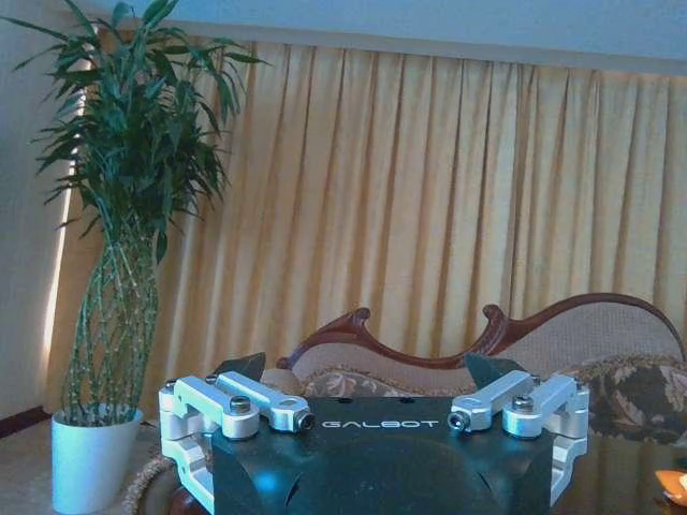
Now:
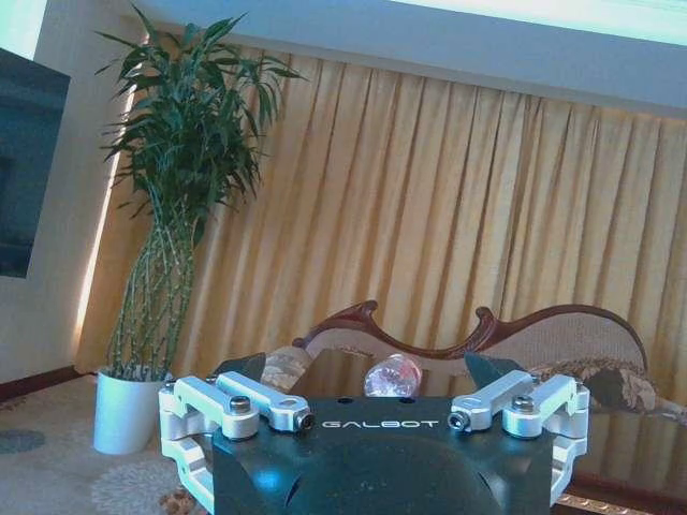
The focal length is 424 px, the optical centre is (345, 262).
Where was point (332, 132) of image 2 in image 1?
[306, 124]
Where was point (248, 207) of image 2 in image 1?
[220, 214]
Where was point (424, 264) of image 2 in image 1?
[420, 261]
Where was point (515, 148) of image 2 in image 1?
[511, 124]
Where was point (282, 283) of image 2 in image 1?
[265, 296]
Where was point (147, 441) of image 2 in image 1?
[117, 493]
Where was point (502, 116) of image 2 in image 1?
[493, 89]
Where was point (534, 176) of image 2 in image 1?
[533, 153]
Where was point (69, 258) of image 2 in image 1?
[22, 287]
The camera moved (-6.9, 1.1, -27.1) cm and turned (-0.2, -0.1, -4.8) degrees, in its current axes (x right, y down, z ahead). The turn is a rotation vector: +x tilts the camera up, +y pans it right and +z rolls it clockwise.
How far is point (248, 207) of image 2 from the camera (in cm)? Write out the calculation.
Match in image 1: (220, 214)
Lens distortion: small
Without the rotation = (220, 214) rotated by (0.2, 0.1, 4.8) degrees = (225, 202)
Parallax in x = 225 − 248 = -23 px
Pixels from centre = 225 − 345 = -120 px
Depth = (focal length × move right − pixels from centre × move ahead) ÷ parallax = (424 × (-6.9) − (-120) × (-27.1)) ÷ (-23) = (-2925.6 − 3252) ÷ (-23) = -6177.6 ÷ (-23) = 268.6 cm
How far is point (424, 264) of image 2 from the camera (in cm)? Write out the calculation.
Match in image 1: (420, 261)
Lens distortion: small
Without the rotation = (420, 261) rotated by (0.2, 0.1, 4.8) degrees = (421, 266)
Parallax in x = 421 − 424 = -3 px, too small to triangulate
Depth ≈ 263.6 cm
